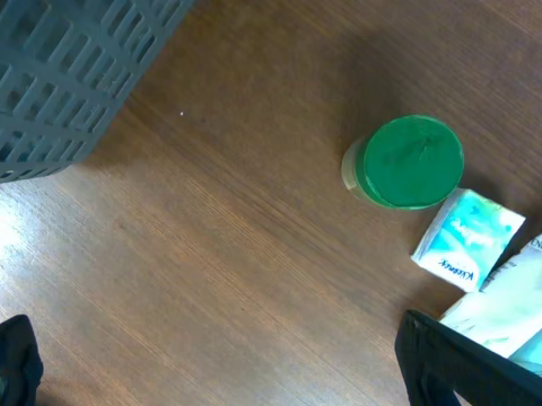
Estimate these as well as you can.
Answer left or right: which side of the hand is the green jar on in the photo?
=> right
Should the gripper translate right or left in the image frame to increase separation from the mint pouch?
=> left
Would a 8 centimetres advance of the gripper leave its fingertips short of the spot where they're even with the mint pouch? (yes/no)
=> yes
